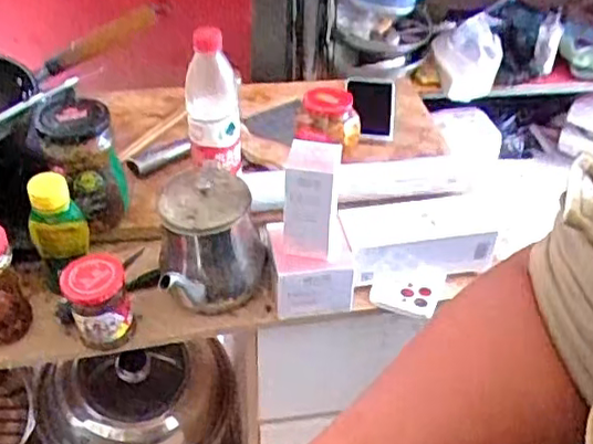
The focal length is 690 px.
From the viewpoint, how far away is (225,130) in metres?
0.953

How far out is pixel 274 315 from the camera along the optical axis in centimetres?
83.2

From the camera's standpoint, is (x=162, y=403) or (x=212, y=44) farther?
(x=162, y=403)

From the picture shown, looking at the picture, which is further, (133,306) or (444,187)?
(444,187)

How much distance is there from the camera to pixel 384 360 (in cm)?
98.1

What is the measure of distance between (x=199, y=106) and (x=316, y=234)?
0.273 meters

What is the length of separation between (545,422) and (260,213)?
2.134 ft

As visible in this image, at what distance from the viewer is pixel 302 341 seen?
3.119 ft

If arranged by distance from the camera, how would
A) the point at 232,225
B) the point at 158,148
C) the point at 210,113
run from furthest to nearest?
the point at 158,148 > the point at 210,113 > the point at 232,225

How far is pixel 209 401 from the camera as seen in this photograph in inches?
50.56

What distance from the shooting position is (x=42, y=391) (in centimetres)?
114.6

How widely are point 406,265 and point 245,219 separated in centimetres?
22.6

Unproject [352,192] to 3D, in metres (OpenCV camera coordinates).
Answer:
(0.077, -0.040, 0.958)

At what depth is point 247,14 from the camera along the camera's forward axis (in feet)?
7.339

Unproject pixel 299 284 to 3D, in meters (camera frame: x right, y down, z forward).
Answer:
(0.003, 0.072, 0.798)

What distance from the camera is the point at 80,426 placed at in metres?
1.110

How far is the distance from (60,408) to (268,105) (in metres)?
0.665

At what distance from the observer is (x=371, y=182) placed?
97.1 centimetres

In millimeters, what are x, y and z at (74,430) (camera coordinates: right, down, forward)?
(-364, 343, 1121)

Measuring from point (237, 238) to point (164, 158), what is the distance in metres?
0.413

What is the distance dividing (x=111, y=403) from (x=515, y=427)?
3.429 feet

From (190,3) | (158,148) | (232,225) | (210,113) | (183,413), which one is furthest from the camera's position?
(190,3)

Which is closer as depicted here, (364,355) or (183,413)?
(364,355)
